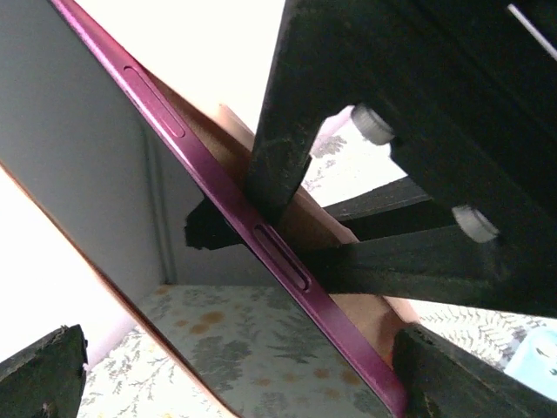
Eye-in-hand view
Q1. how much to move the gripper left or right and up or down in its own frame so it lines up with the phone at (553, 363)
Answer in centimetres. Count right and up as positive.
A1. (26, -17)

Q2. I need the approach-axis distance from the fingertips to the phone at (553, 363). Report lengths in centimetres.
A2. 15

